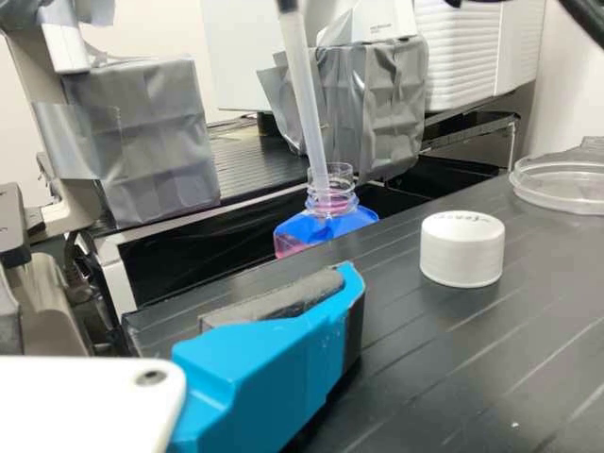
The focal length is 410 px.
Question: Where along the depth axis is the point at <427, 175>, counting from the camera (centimeters)?
Answer: 75.3

Question: depth from camera for the point at <327, 119>
[centimeters]
Answer: 41.0

Question: Let me know the depth of the point at <418, 415>. [centimeters]
Answer: 13.4

Question: I'd like the distance from the camera to the point at <449, 385>. [centimeters]
Answer: 14.4

Question: how far away is the point at <506, 198> from the camera in this shot
[centimeters]
Answer: 30.5

Question: Does the point at <234, 49> fall at a range of less than 85 centimetres from the camera? Reply YES or NO.
Answer: YES.

Question: What's the distance to the point at <241, 139> from the camera position (centimeters)?
Answer: 63.9

